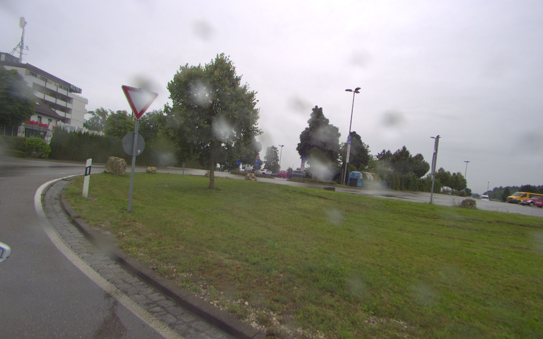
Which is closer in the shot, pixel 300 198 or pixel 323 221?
pixel 323 221

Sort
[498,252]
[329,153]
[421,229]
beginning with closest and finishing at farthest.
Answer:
[498,252] < [421,229] < [329,153]

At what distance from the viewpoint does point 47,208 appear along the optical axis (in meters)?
6.41

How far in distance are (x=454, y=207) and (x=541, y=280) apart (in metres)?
6.95

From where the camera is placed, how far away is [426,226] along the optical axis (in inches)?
327

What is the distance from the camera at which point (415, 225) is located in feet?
27.5

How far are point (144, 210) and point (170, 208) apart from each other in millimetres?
823

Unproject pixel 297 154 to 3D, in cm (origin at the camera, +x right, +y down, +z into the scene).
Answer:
(267, -235, 2991)

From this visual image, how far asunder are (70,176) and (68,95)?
84443 millimetres

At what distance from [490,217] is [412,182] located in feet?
124

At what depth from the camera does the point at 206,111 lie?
1120 cm

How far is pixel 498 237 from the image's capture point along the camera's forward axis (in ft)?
25.2

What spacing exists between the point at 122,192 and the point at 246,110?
5.44 meters

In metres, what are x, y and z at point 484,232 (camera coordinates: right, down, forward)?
(6.10, 1.53, 8.03)

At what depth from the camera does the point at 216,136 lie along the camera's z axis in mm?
10891

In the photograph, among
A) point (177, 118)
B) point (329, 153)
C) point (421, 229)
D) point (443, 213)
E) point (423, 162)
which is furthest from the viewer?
point (423, 162)

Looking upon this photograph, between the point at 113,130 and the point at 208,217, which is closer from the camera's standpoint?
the point at 208,217

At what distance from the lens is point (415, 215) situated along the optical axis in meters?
9.54

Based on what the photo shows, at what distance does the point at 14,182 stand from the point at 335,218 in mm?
10472

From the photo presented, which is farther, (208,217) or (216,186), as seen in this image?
(216,186)

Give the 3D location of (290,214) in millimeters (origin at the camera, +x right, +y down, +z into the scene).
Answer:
(536, 1108, 8670)

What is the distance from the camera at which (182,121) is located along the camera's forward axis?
1039cm

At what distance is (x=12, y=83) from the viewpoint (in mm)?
24600
